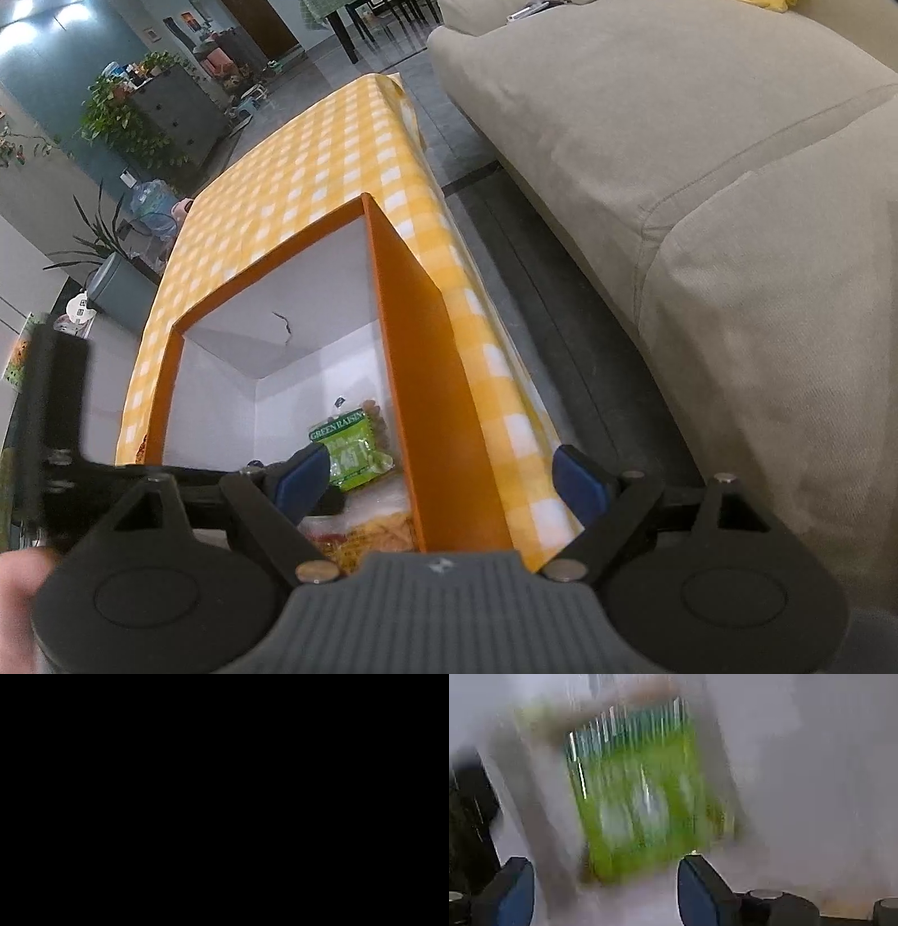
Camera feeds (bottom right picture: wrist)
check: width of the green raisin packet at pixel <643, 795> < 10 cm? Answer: yes
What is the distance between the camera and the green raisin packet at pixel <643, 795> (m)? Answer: 0.191
